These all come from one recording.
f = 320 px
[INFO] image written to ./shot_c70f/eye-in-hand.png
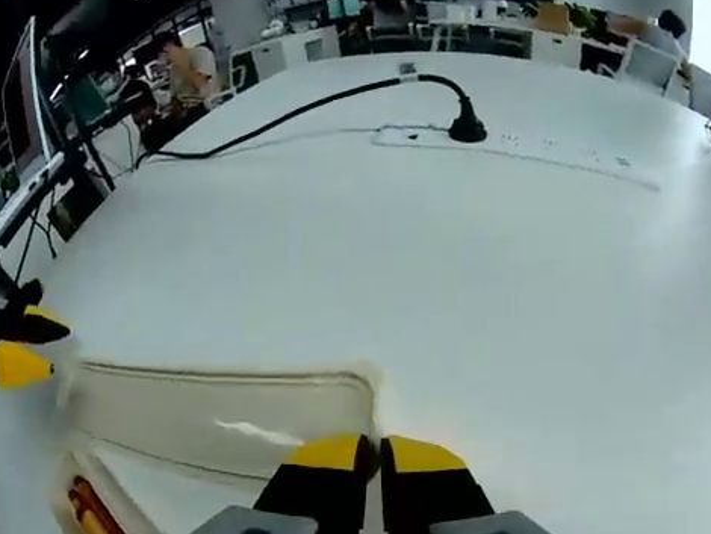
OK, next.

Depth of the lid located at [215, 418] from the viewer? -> Depth: 13.1cm.
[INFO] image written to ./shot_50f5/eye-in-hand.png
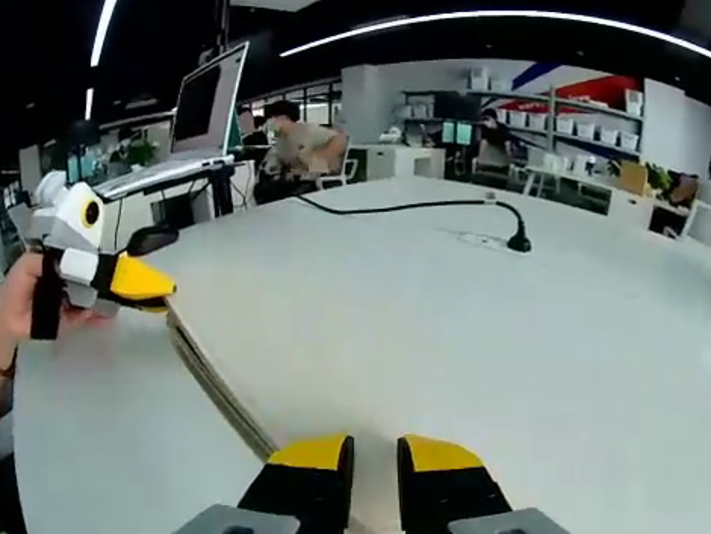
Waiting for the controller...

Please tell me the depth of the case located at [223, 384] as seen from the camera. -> 18.6cm or so.
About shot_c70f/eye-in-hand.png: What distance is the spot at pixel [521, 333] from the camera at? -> It's roughly 13.7cm from the lens.
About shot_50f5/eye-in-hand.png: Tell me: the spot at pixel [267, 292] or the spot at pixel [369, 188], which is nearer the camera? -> The spot at pixel [267, 292] is closer.
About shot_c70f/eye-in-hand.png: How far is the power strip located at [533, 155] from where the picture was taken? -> About 24.6cm from the camera.
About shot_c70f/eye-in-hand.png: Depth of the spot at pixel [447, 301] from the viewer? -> Somewhere near 15.8cm.
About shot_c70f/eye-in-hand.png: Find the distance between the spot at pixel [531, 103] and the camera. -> Approximately 34.5cm.
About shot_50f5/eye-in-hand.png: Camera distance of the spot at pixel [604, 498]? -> Depth: 9.3cm.
